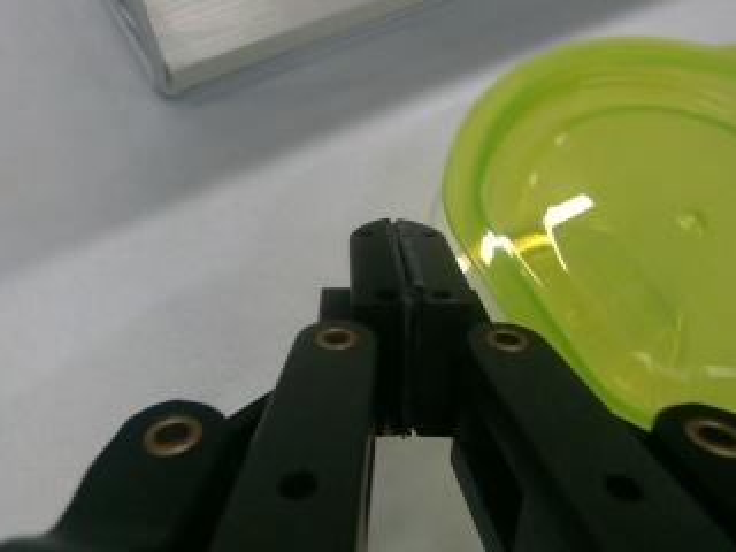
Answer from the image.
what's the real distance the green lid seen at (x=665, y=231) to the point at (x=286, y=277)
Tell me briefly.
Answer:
It's about 13 centimeters.
